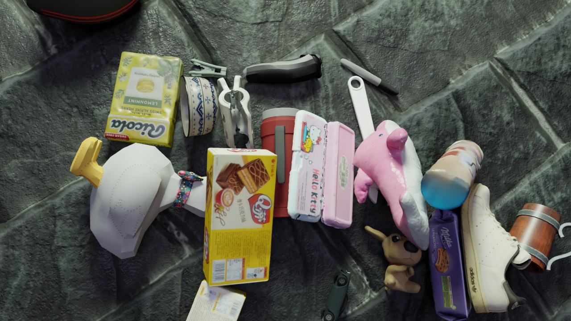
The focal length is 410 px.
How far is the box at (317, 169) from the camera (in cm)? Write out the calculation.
Opposite edges: (317, 115), (312, 222)
Physical size across the line of sight ~ 19.7 cm
Apparent size = sqrt((317 - 312)**2 + (222 - 115)**2) = 107 px
Distance = focal length * physical size / apparent size = 410 * 19.7 / 107 = 75.5 cm
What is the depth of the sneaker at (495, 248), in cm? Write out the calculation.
Opposite edges: (480, 183), (493, 311)
Physical size across the line of sight ~ 23.1 cm
Apparent size = sqrt((493 - 480)**2 + (311 - 183)**2) = 129 px
Distance = focal length * physical size / apparent size = 410 * 23.1 / 129 = 73.4 cm
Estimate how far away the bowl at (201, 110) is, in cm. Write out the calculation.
Opposite edges: (198, 77), (198, 135)
Physical size across the line of sight ~ 11.0 cm
Apparent size = 135 - 77 = 58 px
Distance = focal length * physical size / apparent size = 410 * 11.0 / 58 = 77.8 cm
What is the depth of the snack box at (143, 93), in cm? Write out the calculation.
Opposite edges: (151, 54), (137, 142)
Physical size across the line of sight ~ 17.2 cm
Apparent size = sqrt((151 - 137)**2 + (142 - 54)**2) = 89 px
Distance = focal length * physical size / apparent size = 410 * 17.2 / 89 = 79.2 cm
